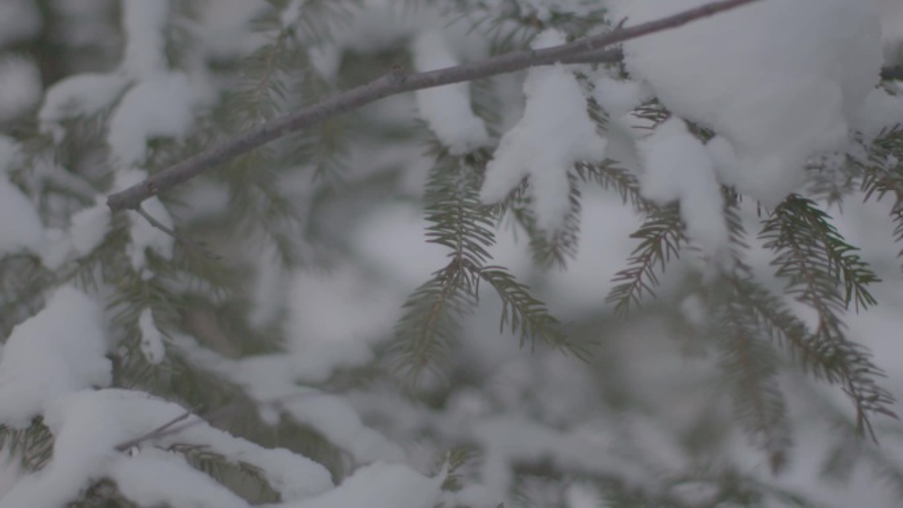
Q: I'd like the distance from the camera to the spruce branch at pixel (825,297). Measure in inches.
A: 19.2 inches or so.
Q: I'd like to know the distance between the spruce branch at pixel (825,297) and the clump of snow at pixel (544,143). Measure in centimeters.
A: approx 14.5 centimeters
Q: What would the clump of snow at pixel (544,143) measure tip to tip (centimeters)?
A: That's around 8.9 centimeters.
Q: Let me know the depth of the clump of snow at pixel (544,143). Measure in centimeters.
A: It's 51.0 centimeters away.
